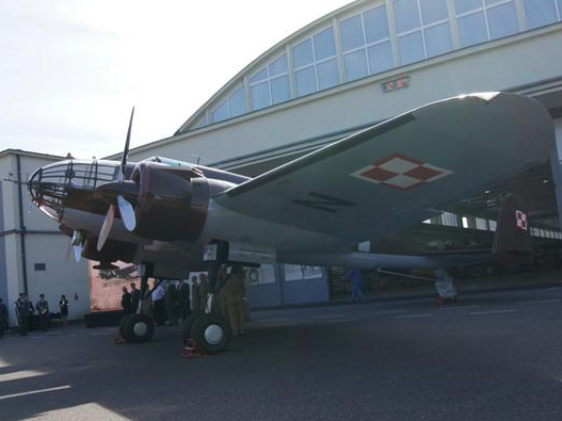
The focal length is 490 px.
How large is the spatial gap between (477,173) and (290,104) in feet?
47.9

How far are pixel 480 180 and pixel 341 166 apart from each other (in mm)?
1980

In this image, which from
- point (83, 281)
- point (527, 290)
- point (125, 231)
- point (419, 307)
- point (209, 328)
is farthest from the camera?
point (83, 281)

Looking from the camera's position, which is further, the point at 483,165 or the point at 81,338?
the point at 81,338

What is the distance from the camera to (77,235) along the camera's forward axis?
991 cm

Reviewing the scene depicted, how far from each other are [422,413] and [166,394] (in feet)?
9.07

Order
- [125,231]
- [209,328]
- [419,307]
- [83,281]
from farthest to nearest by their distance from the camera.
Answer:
[83,281], [419,307], [125,231], [209,328]

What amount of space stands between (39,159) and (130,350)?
19757 millimetres

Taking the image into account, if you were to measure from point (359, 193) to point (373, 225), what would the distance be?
1.67m

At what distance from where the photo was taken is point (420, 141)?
5.89 m

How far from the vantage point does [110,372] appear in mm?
7179

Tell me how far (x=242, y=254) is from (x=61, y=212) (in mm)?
3874

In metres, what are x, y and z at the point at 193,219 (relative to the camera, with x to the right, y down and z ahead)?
(-1.38, 0.14, 7.72)

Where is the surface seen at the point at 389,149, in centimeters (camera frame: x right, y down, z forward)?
(136, -76, 613)

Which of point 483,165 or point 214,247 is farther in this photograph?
point 214,247

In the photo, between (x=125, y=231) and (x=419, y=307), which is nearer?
(x=125, y=231)

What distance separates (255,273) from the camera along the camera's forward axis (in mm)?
23498

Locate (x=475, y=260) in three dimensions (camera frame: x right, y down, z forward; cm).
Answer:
(550, 142, 1384)

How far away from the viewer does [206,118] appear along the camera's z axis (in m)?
29.8

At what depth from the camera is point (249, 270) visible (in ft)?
69.6

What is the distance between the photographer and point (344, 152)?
6283 millimetres

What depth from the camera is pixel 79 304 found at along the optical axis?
2701cm

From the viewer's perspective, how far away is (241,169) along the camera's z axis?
866 inches
